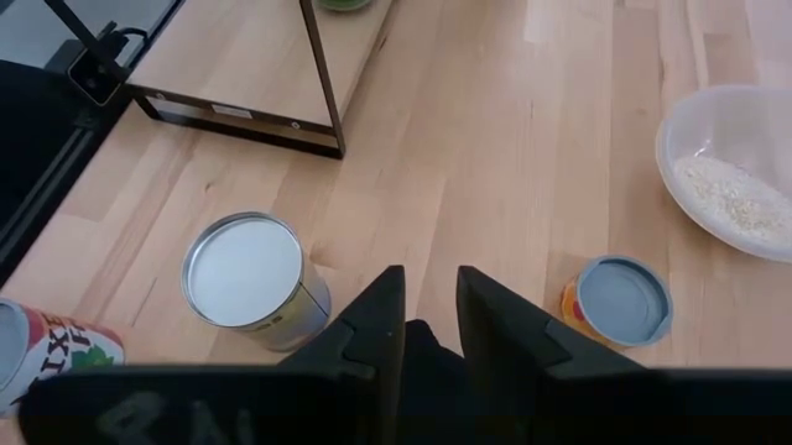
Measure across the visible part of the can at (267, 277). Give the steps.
Real span ≈ 6.3 cm
Opposite edges: (201, 318), (305, 254)
Apparent span = √((305 − 201)² + (318 − 254)²) = 122 px
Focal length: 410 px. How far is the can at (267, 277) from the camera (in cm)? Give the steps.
Distance from the camera = focal length × real span / apparent span = 410 × 6.3 / 122 = 21.2 cm
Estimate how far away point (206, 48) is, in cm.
36.9
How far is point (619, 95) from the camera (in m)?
0.395
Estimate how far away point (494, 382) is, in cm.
8.0
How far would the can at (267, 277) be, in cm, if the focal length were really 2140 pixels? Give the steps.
Distance from the camera = focal length × real span / apparent span = 2140 × 6.3 / 122 = 110.5 cm
